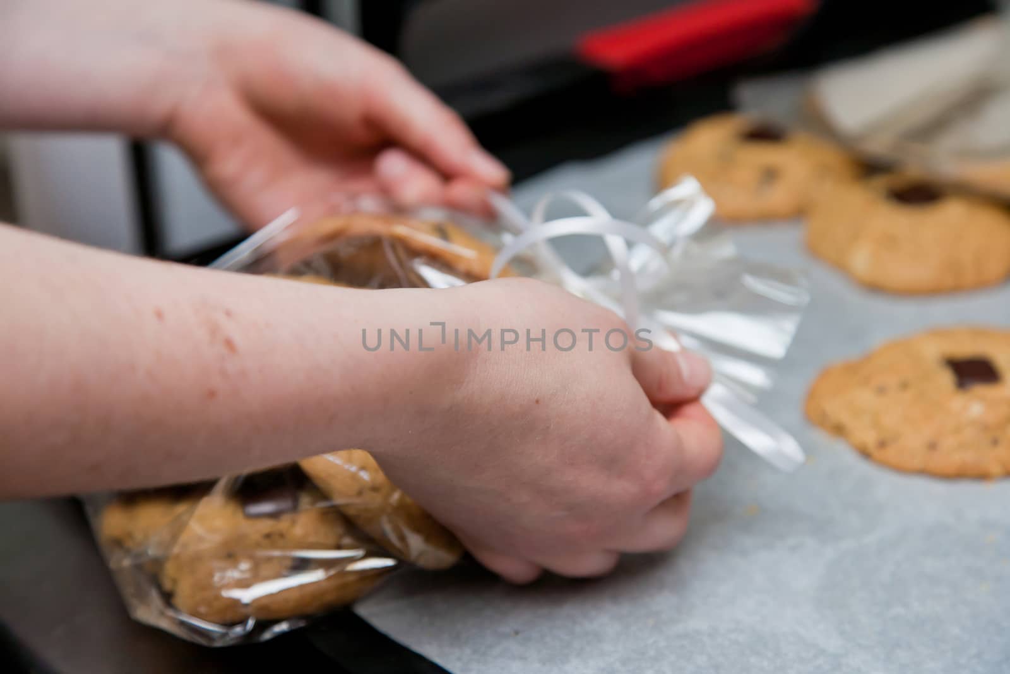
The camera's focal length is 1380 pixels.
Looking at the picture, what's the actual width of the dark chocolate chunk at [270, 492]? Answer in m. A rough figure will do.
0.02 metres
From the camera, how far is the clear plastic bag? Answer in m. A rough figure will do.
0.39 metres
